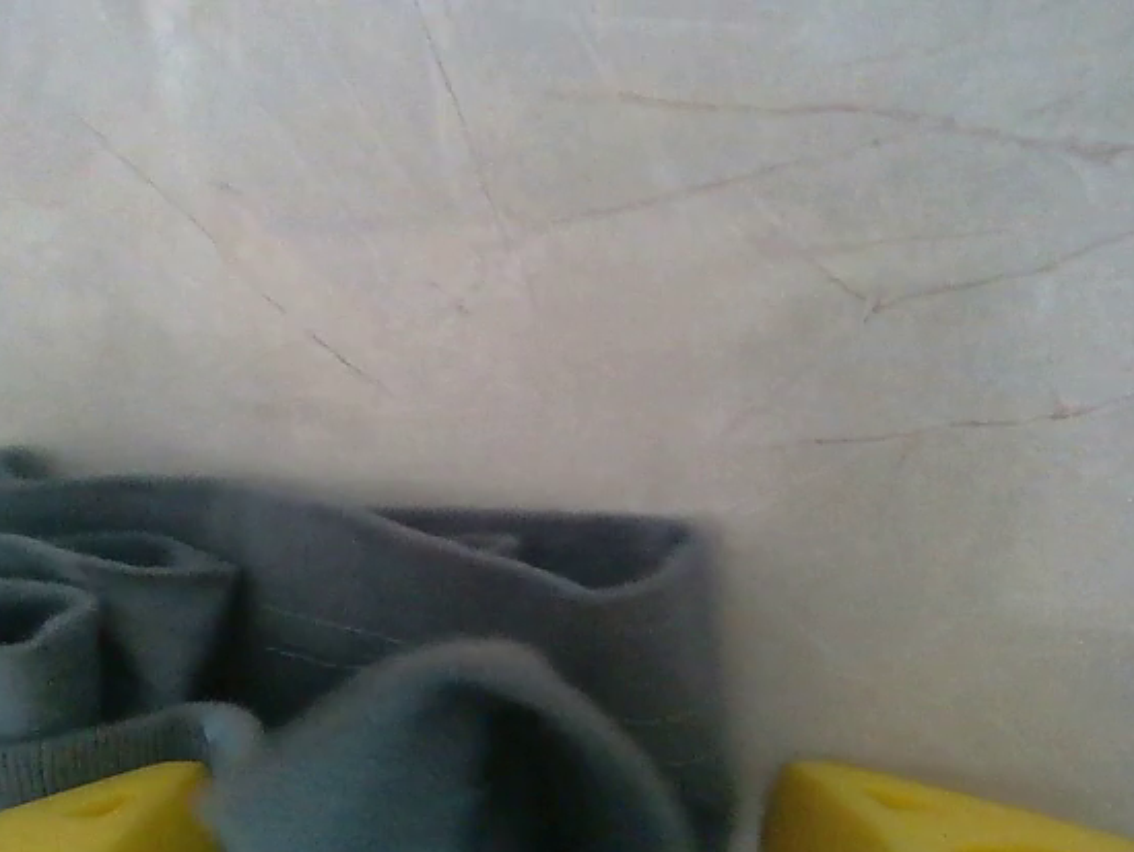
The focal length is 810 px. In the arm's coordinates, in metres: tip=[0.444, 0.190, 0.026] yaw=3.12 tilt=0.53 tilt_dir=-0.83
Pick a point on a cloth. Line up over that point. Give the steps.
Cloth: pixel (448, 710)
Going straight down, the gripper lands at: (496, 803)
Gap right in the picture ≈ -0.002 m
Gap up in the picture ≈ 0.013 m
Picture right, in the arm's axes = (cos(yaw), sin(yaw)) = (cos(3.12), sin(3.12)) = (-1.000, 0.022)
Picture up, in the arm's axes = (-sin(yaw), cos(yaw)) = (-0.022, -1.000)
Move = gap right × picture right + gap up × picture up = -0.002 × (-1.000, 0.022) + 0.013 × (-0.022, -1.000) = (0.002, -0.013) m
New position = tip + move = (0.444, 0.190) + (0.002, -0.013) = (0.446, 0.177) m
Length of the move = √(0.002² + (-0.013)²) = 0.013 m
Lined up before moving (within 0.02 m)? 0.013 < 0.02, so yes
